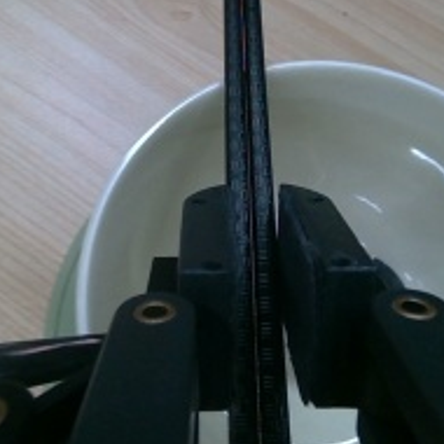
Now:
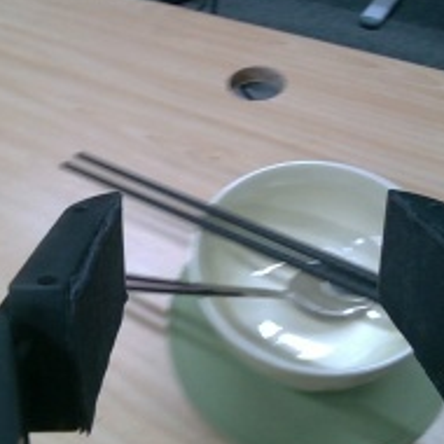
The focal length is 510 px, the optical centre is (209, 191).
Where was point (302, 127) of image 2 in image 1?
out of view
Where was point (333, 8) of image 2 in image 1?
out of view
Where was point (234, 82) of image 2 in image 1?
out of view
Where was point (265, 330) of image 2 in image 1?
hidden
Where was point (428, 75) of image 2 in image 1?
out of view
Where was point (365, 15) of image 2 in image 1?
out of view
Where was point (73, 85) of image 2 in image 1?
out of view
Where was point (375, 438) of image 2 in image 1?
out of view
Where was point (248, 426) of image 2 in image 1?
out of view
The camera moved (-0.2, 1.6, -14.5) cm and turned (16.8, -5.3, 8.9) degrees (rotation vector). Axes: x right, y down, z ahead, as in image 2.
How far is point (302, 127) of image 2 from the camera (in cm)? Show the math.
Same point in image 1: out of view, so can't triangulate
Estimated depth: about 40.5 cm
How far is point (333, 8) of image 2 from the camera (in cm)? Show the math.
Same point in image 1: out of view, so can't triangulate
Estimated depth: about 172.3 cm
